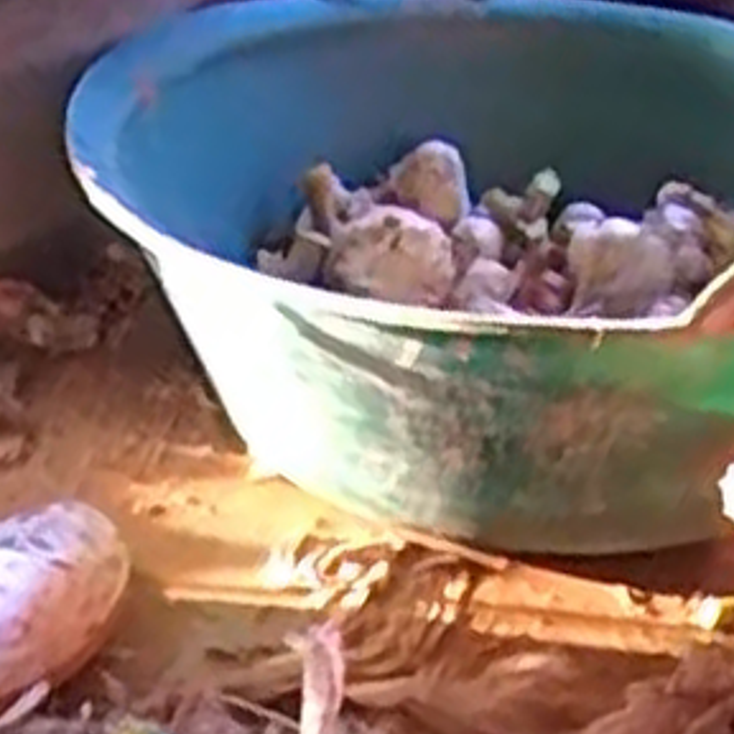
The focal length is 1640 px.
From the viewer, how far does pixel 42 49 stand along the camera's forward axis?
3.100ft

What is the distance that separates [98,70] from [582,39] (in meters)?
0.377

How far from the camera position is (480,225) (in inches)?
41.82

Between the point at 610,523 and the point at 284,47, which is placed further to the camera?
the point at 284,47

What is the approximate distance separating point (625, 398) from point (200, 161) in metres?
0.388

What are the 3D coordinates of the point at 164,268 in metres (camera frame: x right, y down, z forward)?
(-0.097, -0.047, 0.791)

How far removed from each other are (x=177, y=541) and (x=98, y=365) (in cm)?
17.8

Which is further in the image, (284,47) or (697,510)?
(284,47)

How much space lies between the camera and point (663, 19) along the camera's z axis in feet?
3.766

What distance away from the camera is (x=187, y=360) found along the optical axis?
0.985 meters

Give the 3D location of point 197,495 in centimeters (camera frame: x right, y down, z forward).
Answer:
(-9.0, 6.9, 88.1)

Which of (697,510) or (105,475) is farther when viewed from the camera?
(105,475)

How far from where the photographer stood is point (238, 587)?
810mm

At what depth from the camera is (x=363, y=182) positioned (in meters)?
1.085

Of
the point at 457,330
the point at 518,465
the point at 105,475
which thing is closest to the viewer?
the point at 457,330

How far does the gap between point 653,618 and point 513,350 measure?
180 millimetres

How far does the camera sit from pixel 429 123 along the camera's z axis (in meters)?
1.131

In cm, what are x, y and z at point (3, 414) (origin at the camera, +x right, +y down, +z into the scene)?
(-20.6, 2.7, 94.1)

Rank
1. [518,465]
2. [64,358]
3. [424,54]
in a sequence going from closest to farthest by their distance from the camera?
1. [518,465]
2. [64,358]
3. [424,54]

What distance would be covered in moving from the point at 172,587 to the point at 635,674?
234mm

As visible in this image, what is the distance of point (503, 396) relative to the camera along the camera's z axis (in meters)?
0.729

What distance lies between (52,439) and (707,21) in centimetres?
53.7

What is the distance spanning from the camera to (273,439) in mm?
859
